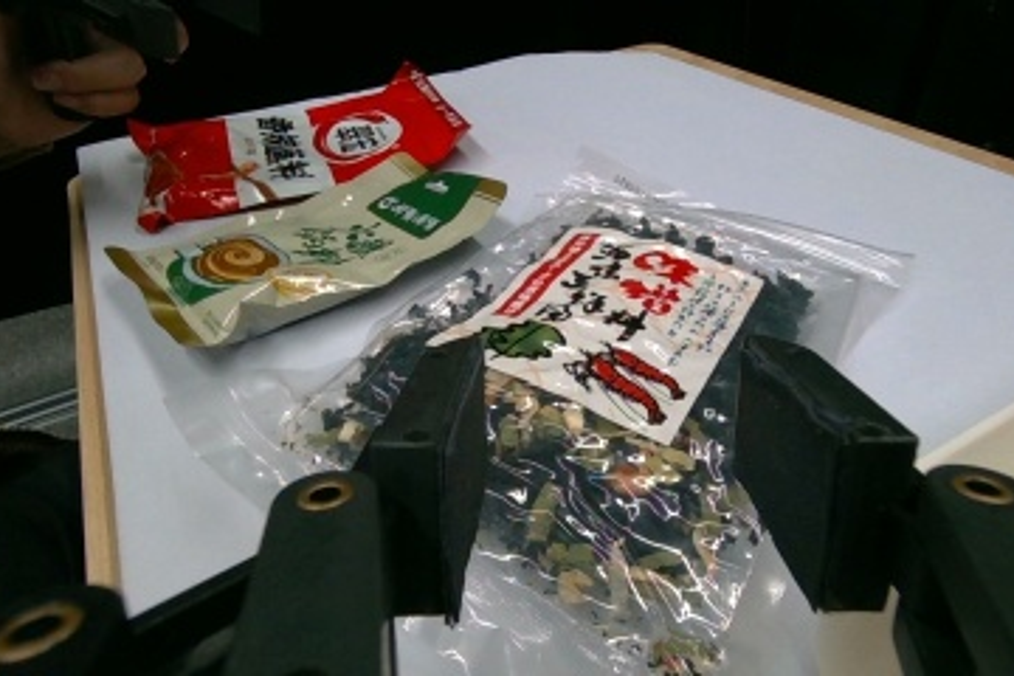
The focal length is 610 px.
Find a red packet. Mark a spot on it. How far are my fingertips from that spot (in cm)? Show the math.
Where the fingertips would meet: at (608, 373), depth: about 11.2 cm
Red packet: at (260, 159), depth: about 41.1 cm
Ahead = object depth - fingertip depth = 41.1 - 11.2 = 29.9 cm
Right of the fingertips: about -21.1 cm
Down from the fingertips: about -12.7 cm
Distance = sqrt(ahead^2 + right^2 + down^2) = sqrt(29.9^2 + (-21.1)^2 + (-12.7)^2) = 38.7 cm
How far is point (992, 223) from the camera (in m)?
0.346
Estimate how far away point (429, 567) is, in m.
0.073
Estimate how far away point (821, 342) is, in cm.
26.3
